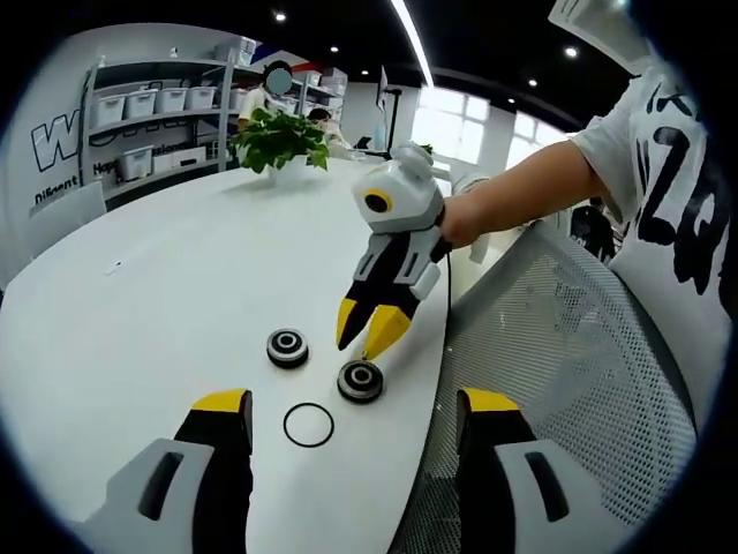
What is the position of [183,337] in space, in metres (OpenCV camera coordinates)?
(-0.212, 0.065, 0.226)

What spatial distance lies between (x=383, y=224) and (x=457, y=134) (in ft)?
16.90

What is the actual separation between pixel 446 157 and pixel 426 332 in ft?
16.58

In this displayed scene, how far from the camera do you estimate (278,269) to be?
36.8 cm

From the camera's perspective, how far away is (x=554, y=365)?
16.0 cm

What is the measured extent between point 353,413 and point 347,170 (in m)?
1.30

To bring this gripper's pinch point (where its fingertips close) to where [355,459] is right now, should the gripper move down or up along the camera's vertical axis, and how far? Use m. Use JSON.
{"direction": "down", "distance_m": 0.085}

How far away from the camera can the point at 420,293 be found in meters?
0.20

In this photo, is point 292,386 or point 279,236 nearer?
point 292,386

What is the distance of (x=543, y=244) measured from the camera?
0.24 metres

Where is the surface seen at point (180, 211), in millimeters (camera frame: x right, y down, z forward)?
(-543, -207, 553)

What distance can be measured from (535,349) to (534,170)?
0.21m

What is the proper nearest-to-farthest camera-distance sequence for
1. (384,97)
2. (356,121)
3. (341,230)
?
(341,230), (384,97), (356,121)

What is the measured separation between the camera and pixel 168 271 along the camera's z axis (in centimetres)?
31.9

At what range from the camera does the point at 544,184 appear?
223 millimetres

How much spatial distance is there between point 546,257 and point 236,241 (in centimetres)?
50.4

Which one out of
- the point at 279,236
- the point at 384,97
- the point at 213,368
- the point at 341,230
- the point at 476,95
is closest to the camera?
the point at 213,368

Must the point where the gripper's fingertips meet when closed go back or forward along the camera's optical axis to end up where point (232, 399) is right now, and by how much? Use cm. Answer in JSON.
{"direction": "back", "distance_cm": 2.9}

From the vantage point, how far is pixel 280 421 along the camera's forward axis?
17.8 cm

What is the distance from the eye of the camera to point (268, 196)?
69.8 centimetres

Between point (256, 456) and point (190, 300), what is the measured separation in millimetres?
232

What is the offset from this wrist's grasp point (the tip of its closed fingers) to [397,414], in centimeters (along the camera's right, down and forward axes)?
(2.7, 6.4, 8.5)

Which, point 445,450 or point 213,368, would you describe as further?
point 213,368

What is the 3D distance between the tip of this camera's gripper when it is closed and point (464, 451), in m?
0.06

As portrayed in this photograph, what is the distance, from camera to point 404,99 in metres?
3.98

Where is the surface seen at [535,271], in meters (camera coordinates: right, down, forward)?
(0.203, -0.012, 0.239)
